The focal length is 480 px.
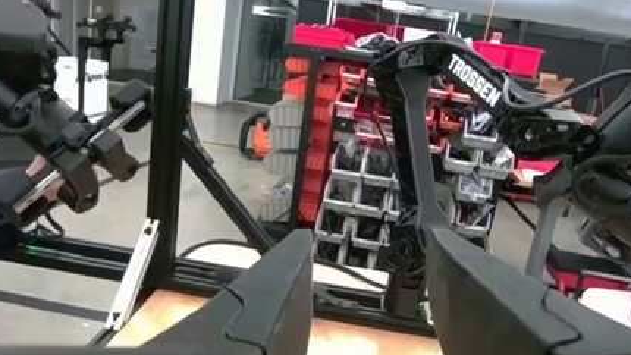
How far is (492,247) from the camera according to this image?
327.1cm

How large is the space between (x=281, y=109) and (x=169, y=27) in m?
2.226

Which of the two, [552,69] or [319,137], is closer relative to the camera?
[319,137]

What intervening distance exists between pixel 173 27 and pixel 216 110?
511.8 cm

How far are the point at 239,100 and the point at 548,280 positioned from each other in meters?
4.055

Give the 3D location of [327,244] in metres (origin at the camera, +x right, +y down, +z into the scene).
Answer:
(0.065, 0.343, 2.456)

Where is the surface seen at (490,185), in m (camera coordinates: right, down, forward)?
(0.823, 0.037, 2.211)

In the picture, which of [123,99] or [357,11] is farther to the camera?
[357,11]

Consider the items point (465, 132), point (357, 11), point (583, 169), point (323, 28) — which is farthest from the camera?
point (357, 11)

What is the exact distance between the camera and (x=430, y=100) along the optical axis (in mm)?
2215

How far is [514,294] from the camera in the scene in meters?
0.071

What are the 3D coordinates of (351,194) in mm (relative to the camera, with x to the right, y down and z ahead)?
(178, 82, 2346)

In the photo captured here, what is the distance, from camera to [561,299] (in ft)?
0.226

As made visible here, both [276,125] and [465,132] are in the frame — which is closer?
[465,132]

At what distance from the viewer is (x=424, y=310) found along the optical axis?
2.224ft

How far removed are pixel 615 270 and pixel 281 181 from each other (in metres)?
1.910

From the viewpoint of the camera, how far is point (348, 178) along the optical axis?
2.303 metres

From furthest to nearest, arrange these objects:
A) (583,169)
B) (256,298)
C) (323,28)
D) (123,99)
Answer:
(323,28)
(123,99)
(583,169)
(256,298)

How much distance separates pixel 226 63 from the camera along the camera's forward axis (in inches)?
220.76

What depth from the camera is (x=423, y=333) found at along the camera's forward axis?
669 mm

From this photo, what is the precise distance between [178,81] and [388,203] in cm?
178.5

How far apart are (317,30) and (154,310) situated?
2.237 meters

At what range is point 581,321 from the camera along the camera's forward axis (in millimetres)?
63
